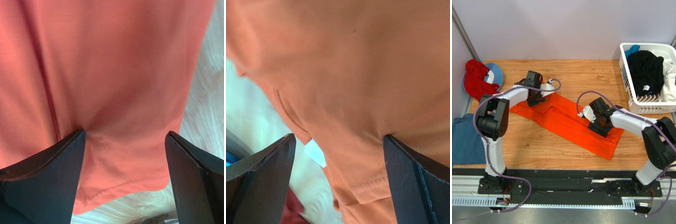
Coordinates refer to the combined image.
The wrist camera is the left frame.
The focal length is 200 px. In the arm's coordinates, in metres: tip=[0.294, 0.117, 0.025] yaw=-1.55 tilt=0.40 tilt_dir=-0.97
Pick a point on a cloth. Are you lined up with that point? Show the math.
Cloth: pixel (106, 60)
Where the gripper would land: (120, 127)
Offset right in the image ≈ -0.007 m
Offset up in the image ≈ 0.054 m
Image right, in the arm's axes = (cos(yaw), sin(yaw)) = (cos(-1.55), sin(-1.55)) = (0.021, -1.000)
Image up, in the arm's axes = (-sin(yaw), cos(yaw)) = (1.000, 0.021)
Move = offset right × image right + offset up × image up = -0.007 × (0.021, -1.000) + 0.054 × (1.000, 0.021) = (0.054, 0.008) m
Goal = tip + move = (0.294, 0.117) + (0.054, 0.008) = (0.348, 0.125) m
Distance to move = √(0.054² + 0.008²) = 0.055 m
Lined up (within 0.02 m)? 0.055 ≥ 0.02, so no
